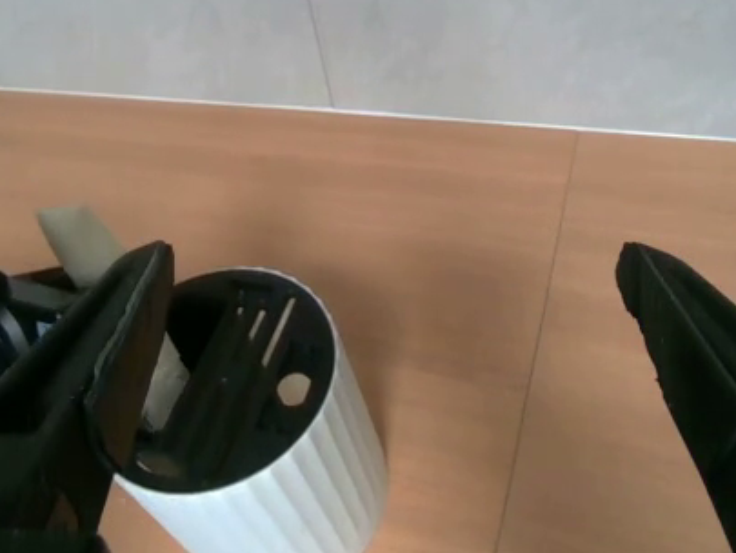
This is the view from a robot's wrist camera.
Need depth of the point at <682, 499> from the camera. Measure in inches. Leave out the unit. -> 18.1
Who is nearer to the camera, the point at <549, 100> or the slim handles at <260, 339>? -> slim handles at <260, 339>
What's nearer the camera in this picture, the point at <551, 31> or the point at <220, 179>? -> point at <551, 31>
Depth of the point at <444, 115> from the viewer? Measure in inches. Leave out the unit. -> 31.0
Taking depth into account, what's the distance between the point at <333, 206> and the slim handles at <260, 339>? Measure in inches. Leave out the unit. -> 15.9
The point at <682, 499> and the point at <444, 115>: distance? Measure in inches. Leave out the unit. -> 20.7
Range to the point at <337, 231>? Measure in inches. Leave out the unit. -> 27.9
